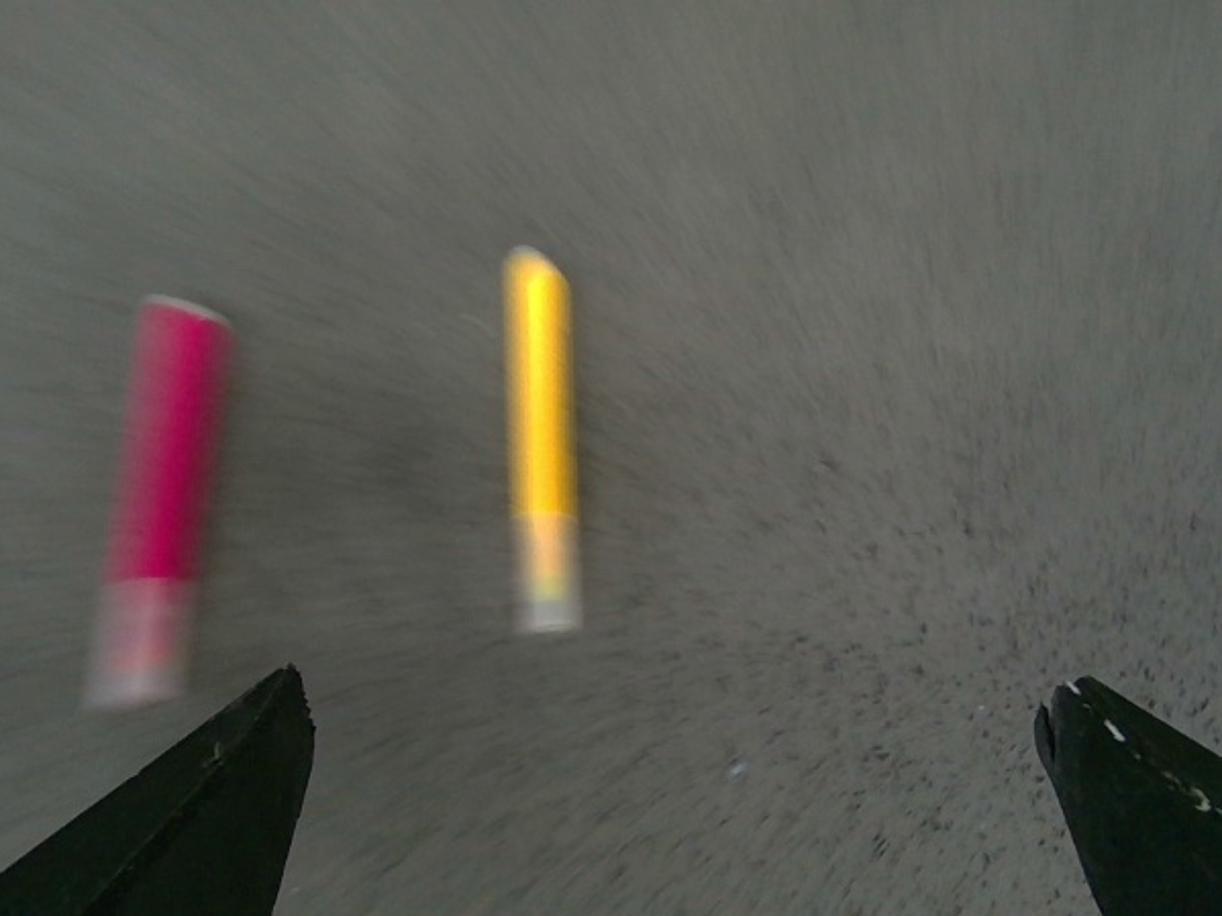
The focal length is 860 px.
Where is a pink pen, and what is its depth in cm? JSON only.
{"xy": [137, 662], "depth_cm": 24.9}
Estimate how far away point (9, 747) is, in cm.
23.9
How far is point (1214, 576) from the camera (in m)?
0.278
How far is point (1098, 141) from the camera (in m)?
0.348
